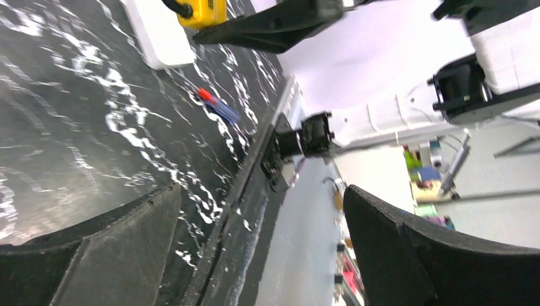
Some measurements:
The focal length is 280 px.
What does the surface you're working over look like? It is a dark, shiny, marble-patterned surface with white veins.
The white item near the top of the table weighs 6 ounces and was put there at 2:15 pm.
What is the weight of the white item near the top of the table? 6 ounces
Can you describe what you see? My two black gripper fingers are over a dark marbled surface with a few small items on it, with other robotic equipment and a cluttered room beyond.
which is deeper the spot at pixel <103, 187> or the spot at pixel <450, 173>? My answer is the spot at pixel <450, 173>.
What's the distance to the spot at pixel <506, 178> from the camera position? The spot at pixel <506, 178> sits about 2.700m away.
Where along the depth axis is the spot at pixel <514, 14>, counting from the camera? Around 0.221m.
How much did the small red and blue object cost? I can't tell its price.
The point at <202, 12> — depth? Somewhere near 0.204m.
